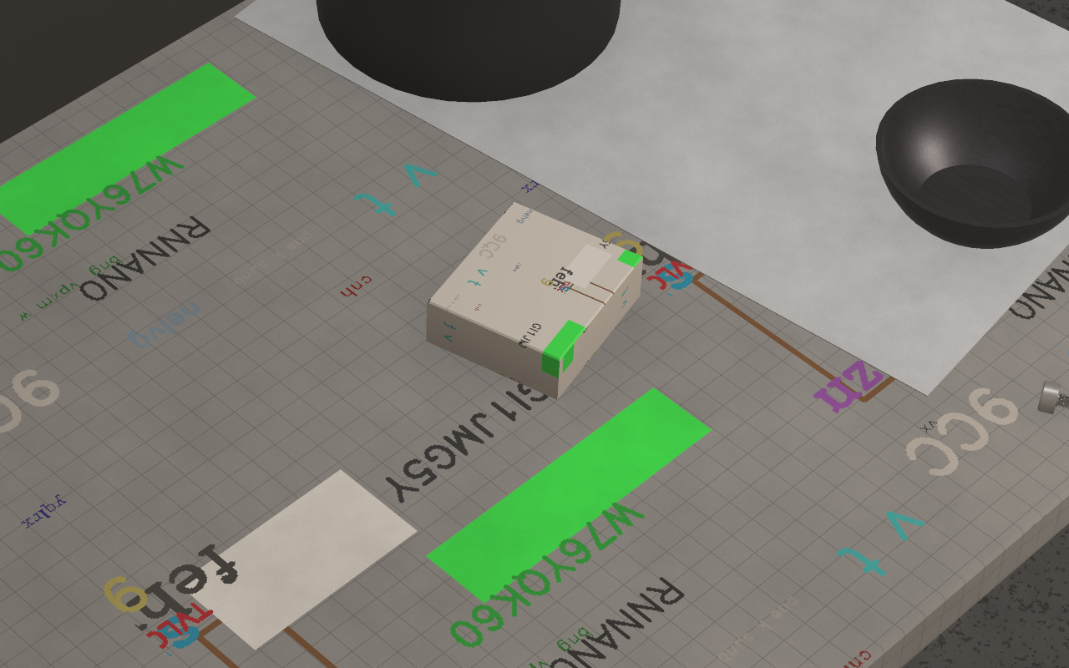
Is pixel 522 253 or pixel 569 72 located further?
pixel 569 72

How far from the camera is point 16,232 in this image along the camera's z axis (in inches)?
59.30

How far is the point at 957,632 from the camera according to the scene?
2.43 m

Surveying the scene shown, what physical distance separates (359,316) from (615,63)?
232 millimetres

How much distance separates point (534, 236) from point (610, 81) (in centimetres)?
15.6

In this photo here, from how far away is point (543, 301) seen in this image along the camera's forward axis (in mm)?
1446

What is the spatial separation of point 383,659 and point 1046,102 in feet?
1.54

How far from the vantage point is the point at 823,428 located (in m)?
1.43

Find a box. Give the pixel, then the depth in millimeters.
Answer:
(534,300), 1446 millimeters

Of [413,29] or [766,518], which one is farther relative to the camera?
[413,29]

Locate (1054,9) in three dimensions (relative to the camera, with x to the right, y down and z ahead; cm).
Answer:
(51.2, -32.0, 297.6)

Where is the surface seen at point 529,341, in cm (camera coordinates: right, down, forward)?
(-0.3, 0.3, 142.7)

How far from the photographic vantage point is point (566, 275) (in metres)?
1.46

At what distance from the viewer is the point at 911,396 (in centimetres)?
145.0

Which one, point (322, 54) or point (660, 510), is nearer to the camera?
point (660, 510)

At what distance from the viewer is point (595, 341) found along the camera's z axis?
145.5 cm

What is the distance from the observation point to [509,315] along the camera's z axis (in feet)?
4.72

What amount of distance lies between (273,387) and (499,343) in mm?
110
